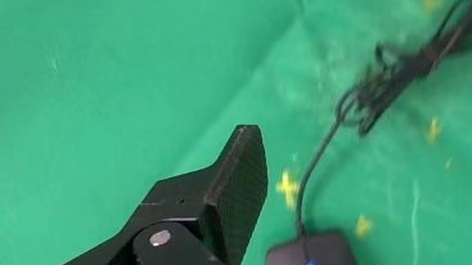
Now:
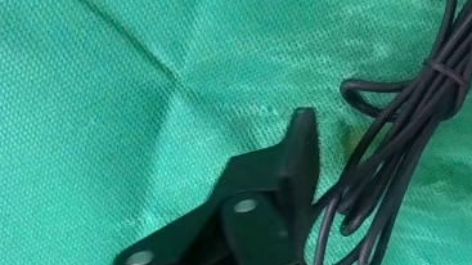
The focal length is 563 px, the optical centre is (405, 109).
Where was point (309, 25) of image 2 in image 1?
[374, 11]
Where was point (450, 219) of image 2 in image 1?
[401, 136]
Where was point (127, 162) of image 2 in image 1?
[262, 42]
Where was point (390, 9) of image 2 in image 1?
[412, 18]
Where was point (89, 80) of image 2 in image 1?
out of view
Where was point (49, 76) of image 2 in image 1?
out of view
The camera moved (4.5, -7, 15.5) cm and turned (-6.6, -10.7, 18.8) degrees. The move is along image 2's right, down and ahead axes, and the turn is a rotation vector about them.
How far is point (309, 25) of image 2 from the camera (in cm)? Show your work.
Same point in image 1: (374, 11)
Lens distortion: small
Corrected for the turn = (374, 11) rotated by (6.6, 10.7, -18.8) degrees = (437, -58)
Disparity in x = 437 - 309 = 128 px
Pixels from centre = 437 - 405 = 32 px
Depth = (focal length * move right - pixels from centre * move ahead) / disparity = (563 * 4.5 - 32 * 15.5) / 128 = (2533.5 - 496) / 128 = 2037.5 / 128 = 15.9 cm
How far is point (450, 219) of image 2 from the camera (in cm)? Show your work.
Same point in image 1: (401, 136)
Lens distortion: small
Corrected for the turn = (401, 136) rotated by (6.6, 10.7, -18.8) degrees = (504, 54)
Disparity in y = 54 - 219 = -165 px
Pixels from centre = 54 - 109 = -55 px
Depth = (focal length * move down - pixels from centre * move ahead) / disparity = (563 * (-7) - (-55) * 15.5) / (-165) = (-3941 - (-852.5)) / (-165) = -3088.5 / (-165) = 18.7 cm
